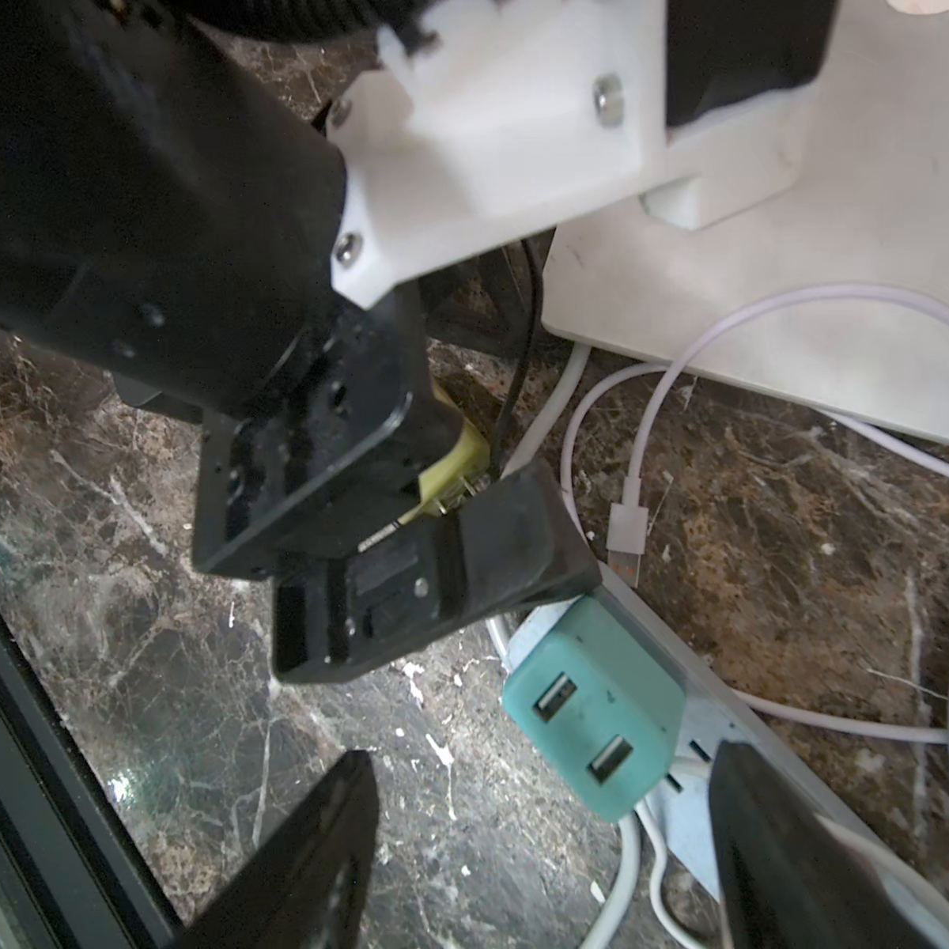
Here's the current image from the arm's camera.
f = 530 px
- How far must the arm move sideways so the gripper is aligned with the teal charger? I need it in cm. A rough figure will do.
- 1cm to the right.
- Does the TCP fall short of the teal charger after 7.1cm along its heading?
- No.
